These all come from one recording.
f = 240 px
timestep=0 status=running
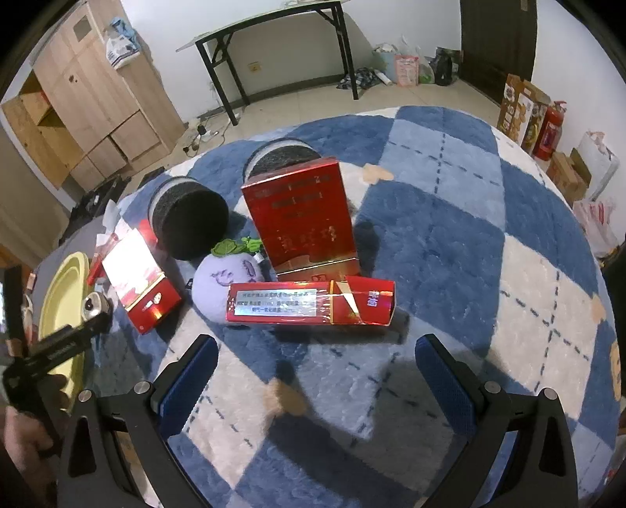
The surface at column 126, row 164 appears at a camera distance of 53.3 inches.
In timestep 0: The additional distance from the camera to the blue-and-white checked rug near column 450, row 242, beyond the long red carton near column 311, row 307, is 2.0 inches.
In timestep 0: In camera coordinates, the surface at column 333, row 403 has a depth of 5.8 inches.
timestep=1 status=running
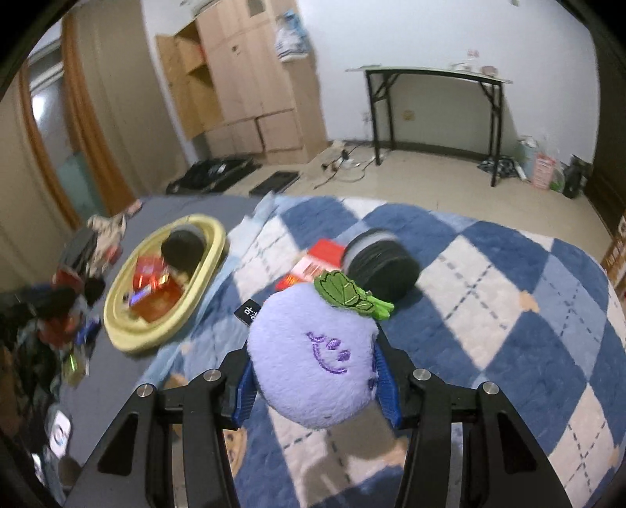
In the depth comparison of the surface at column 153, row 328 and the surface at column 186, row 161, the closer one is the surface at column 153, row 328.
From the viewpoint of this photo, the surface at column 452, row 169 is 54.4 inches away.
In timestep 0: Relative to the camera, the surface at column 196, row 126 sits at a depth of 59.0 inches.
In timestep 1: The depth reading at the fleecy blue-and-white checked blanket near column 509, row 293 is 8.2 inches.
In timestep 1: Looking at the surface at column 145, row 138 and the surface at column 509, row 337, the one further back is the surface at column 145, row 138.
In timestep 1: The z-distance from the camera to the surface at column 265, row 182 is 61.8 inches.
